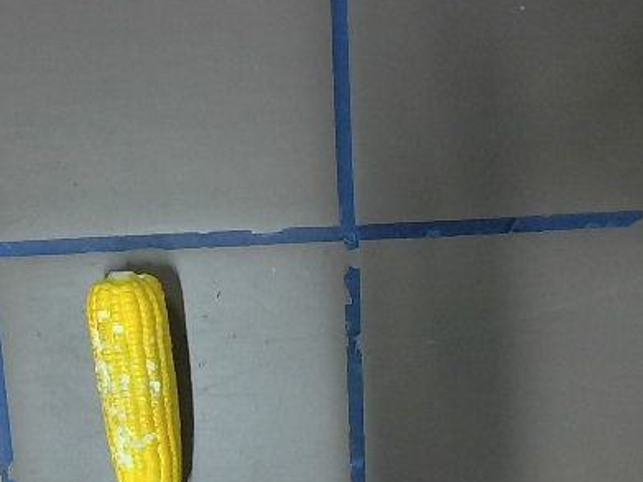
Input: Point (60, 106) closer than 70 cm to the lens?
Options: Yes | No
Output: Yes
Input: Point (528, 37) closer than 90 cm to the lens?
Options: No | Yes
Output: Yes
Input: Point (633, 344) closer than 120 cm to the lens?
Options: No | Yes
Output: Yes
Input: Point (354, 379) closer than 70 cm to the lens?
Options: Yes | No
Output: Yes
